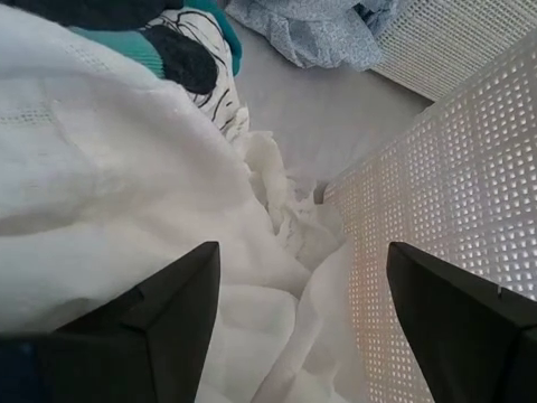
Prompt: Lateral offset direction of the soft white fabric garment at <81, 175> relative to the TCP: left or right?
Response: Left

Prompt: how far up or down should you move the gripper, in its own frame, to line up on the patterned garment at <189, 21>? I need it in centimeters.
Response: 7.9 centimetres up

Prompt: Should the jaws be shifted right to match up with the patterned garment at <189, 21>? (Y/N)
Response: N

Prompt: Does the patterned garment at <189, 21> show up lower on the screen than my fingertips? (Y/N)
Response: N

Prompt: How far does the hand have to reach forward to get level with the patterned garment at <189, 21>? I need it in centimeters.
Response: 12.0 centimetres

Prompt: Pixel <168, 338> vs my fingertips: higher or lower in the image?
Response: Lower

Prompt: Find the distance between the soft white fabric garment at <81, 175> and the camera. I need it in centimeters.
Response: 9.9 centimetres

